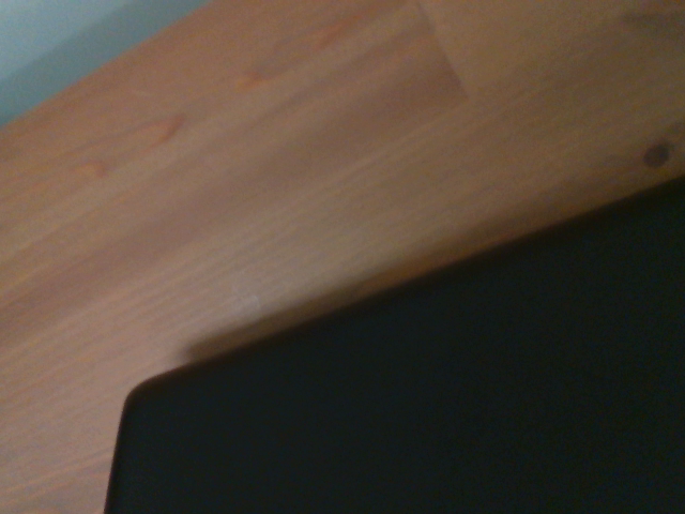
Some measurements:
From the camera, how far is the point at (34, 481)? Answer: 322 millimeters
distance from camera to the point at (29, 482)? Answer: 323 millimeters
Estimate the true distance between the point at (34, 481) and the point at (29, 482). Answer: 3 millimeters
